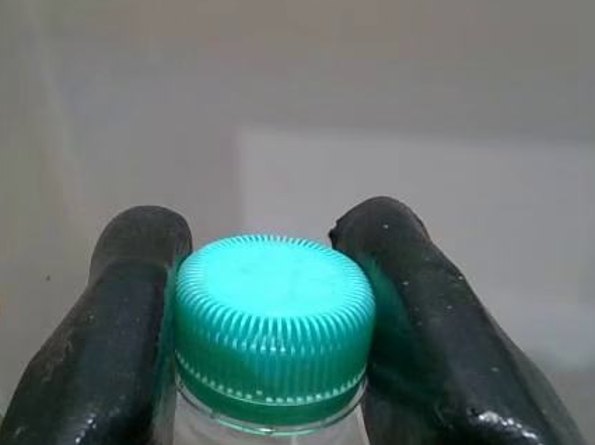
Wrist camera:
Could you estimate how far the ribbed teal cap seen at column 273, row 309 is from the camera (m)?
The depth is 0.074 meters.
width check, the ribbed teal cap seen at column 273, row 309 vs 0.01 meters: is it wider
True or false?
True.
